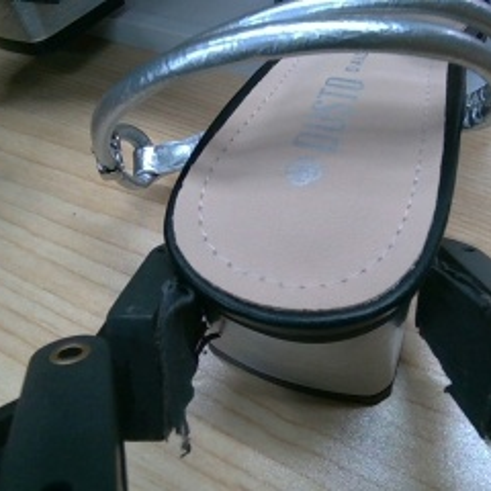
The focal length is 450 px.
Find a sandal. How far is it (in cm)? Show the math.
Location: (311, 199)
Edge pixels: (122, 81), (445, 220)
Span in pixels = √((445 - 122)² + (220 - 81)²) = 352 px
Physical span ≈ 5.5 cm
Distance = focal length · physical span / span in pixels = 450 · 5.5 / 352 = 7.0 cm
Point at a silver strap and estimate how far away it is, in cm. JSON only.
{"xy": [414, 27], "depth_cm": 6.2}
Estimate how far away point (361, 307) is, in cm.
6.1
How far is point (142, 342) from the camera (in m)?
0.066
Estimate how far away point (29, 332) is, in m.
0.131
